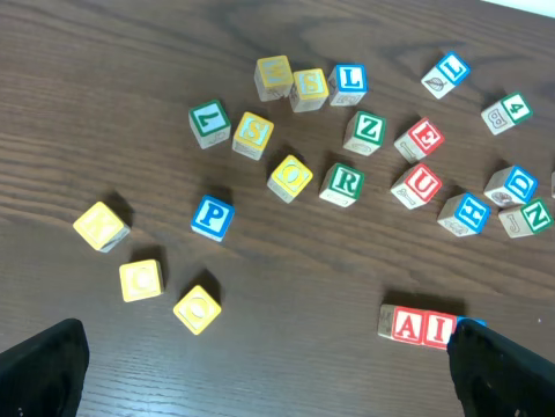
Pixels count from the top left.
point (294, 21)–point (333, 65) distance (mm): 66
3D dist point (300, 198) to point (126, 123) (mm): 184
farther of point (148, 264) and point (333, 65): point (333, 65)
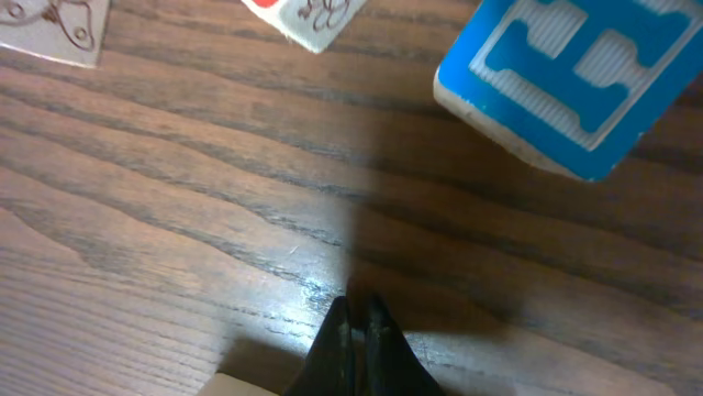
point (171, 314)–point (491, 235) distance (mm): 100
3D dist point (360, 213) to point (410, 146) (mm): 22
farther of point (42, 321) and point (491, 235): point (42, 321)
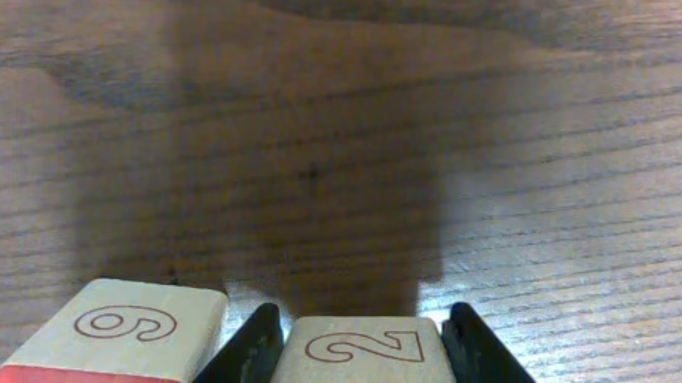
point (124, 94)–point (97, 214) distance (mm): 26
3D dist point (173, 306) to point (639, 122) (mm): 104
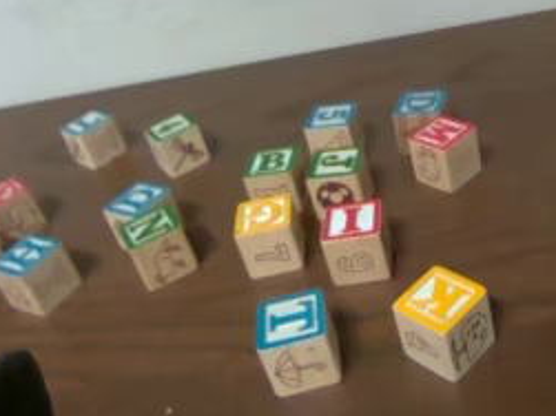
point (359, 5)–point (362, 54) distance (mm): 43
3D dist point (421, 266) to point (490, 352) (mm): 69
